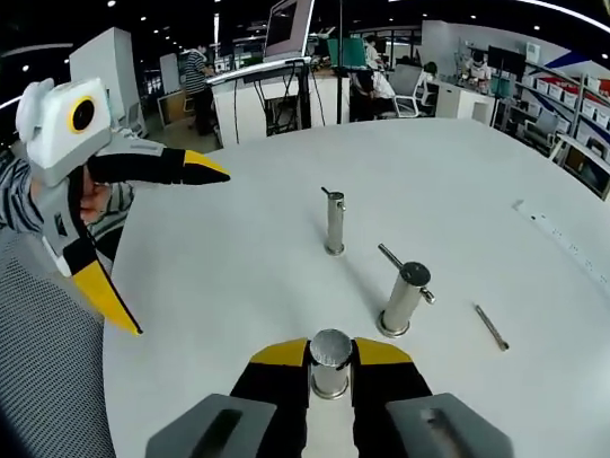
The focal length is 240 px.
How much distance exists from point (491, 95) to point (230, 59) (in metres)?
4.498

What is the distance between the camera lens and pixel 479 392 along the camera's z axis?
0.356 ft

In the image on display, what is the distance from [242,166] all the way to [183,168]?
22.8 cm

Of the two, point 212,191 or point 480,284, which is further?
point 212,191

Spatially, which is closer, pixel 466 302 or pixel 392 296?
pixel 392 296

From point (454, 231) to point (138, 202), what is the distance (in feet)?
1.599

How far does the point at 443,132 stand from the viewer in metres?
0.547

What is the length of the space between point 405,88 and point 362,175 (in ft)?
7.453

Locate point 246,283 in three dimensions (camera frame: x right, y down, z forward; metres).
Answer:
(-0.054, 0.050, 0.210)

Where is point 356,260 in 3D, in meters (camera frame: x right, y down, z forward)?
(0.049, 0.030, 0.223)

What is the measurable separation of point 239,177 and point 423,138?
0.427m

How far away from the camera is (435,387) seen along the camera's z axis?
122mm

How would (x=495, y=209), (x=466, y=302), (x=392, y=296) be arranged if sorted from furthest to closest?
1. (x=495, y=209)
2. (x=466, y=302)
3. (x=392, y=296)

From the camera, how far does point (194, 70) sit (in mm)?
2529

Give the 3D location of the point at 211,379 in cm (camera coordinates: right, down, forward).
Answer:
(-7.1, 11.0, 14.1)

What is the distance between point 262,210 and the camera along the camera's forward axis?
0.297m

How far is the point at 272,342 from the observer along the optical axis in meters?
0.165

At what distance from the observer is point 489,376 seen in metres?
0.115

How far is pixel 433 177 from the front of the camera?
1.121 ft

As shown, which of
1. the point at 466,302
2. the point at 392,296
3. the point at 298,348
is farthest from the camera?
the point at 466,302

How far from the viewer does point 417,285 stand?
0.395ft

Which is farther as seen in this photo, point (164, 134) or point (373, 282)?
point (164, 134)

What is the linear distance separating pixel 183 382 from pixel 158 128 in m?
5.211
